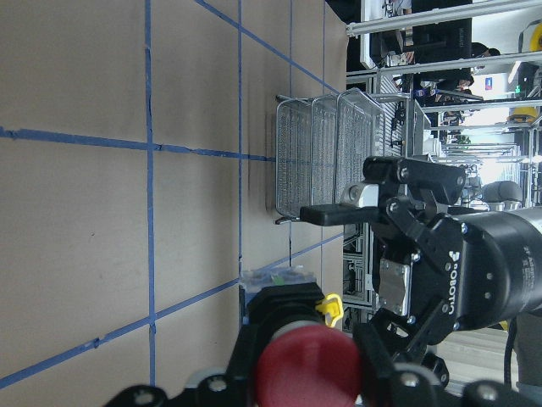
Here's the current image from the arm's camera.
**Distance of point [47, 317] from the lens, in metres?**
About 0.413 meters.

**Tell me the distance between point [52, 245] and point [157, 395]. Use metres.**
About 0.371 meters.

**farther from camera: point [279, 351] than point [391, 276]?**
No.

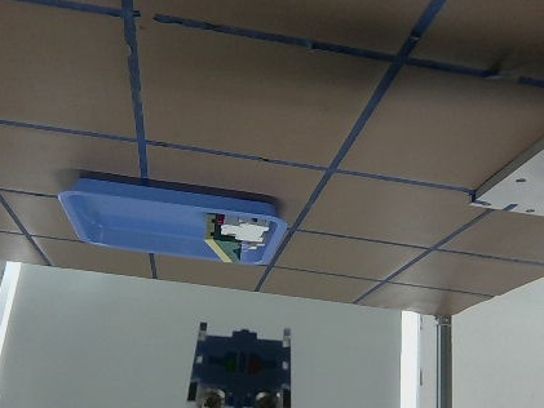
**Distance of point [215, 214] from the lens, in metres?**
About 0.901 meters.

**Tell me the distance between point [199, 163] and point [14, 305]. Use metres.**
About 1.974 meters.

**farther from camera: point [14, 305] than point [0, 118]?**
Yes.

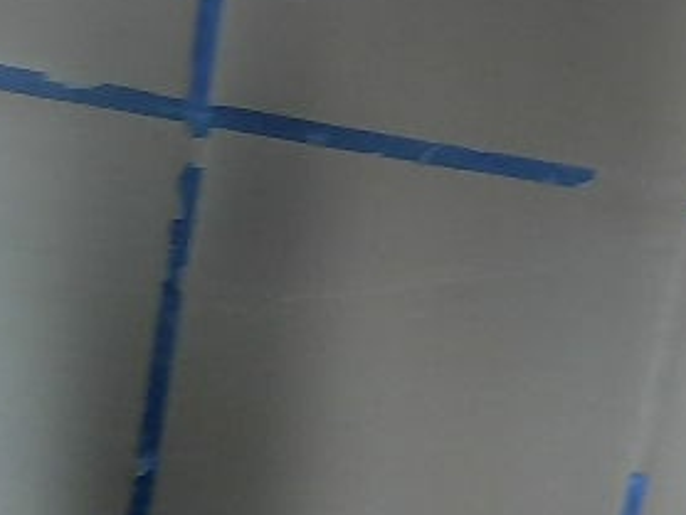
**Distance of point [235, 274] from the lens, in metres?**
About 0.497 meters.

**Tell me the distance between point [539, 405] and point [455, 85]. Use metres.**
About 0.157 meters.

